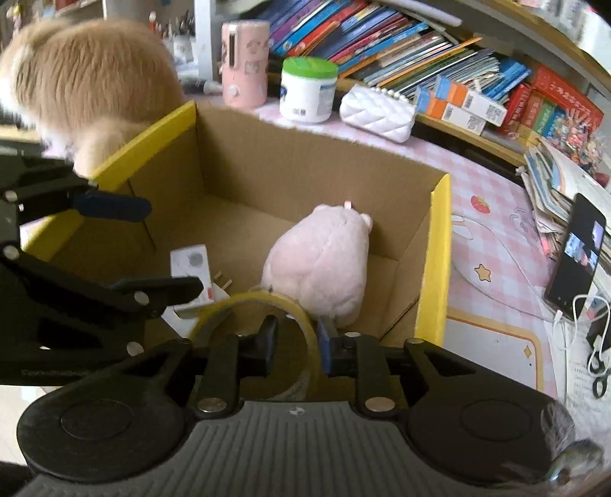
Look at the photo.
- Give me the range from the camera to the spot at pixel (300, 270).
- about 192mm
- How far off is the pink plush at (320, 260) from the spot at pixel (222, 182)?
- about 166mm
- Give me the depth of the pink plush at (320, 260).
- about 193mm
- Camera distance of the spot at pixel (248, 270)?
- about 269mm
